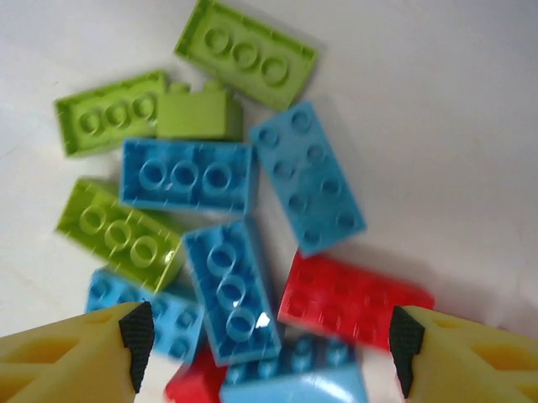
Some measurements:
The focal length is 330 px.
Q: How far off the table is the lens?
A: about 16.7 cm
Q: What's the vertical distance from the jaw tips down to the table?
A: about 7.7 cm
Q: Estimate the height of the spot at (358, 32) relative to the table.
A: about 0.0 cm
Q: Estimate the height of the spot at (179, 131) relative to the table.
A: about 3.1 cm
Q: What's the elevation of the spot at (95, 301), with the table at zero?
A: about 2.0 cm
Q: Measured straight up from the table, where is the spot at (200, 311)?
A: about 1.8 cm
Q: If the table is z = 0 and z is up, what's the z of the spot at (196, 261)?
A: about 2.2 cm
